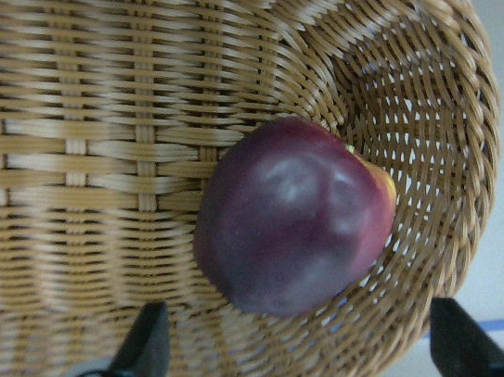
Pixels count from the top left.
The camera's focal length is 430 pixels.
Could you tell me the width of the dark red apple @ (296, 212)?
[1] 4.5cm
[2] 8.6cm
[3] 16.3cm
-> [2]
